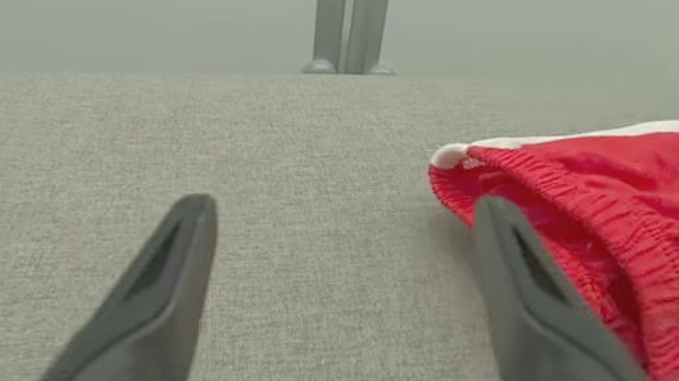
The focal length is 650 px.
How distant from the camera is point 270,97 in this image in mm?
384

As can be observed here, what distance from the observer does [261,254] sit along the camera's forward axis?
0.258m

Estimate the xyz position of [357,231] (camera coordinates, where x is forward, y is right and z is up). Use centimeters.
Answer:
(27.5, 0.8, -1.7)

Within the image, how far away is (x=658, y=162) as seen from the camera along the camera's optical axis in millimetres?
286

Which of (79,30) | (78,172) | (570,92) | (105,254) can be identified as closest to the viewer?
(105,254)

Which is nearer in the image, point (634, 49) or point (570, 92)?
point (570, 92)

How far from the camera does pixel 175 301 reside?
82mm

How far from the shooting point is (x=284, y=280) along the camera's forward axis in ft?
0.810

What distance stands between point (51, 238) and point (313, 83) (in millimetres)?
205

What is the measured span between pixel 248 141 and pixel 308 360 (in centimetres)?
14.5

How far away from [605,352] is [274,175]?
0.776ft

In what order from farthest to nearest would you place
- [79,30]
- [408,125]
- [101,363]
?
[79,30]
[408,125]
[101,363]

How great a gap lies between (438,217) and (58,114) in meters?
0.209

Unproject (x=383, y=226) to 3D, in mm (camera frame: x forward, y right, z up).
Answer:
(280, 19, -15)

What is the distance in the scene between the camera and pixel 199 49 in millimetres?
720

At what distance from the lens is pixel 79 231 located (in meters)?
0.258

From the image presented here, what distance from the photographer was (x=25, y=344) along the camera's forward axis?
0.695 feet

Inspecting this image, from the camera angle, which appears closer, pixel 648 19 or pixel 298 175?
pixel 298 175

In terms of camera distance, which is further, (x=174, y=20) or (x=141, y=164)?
(x=174, y=20)

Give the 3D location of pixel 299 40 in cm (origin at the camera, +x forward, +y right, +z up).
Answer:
(73.7, -4.6, 17.5)

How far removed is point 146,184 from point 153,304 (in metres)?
0.219

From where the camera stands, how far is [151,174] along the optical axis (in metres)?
0.296

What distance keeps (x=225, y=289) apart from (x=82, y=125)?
147 millimetres
